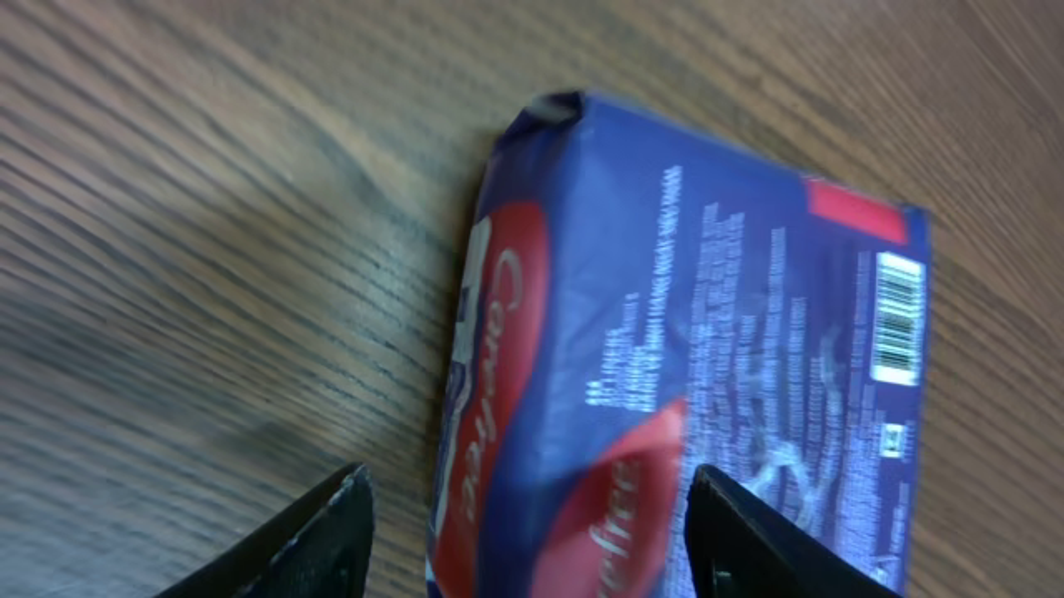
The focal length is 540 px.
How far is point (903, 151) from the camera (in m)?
0.226
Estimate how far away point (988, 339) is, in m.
0.249
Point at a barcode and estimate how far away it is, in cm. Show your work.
Location: (900, 273)
Opposite edges: (895, 382), (902, 258)
Span in pixels = √((902 − 895)² + (382 − 258)²) = 124 px
Physical span ≈ 3.1 cm
Distance = focal length × physical span ÷ span in pixels = 540 × 3.1 ÷ 124 = 13.5 cm
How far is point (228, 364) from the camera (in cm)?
12.6
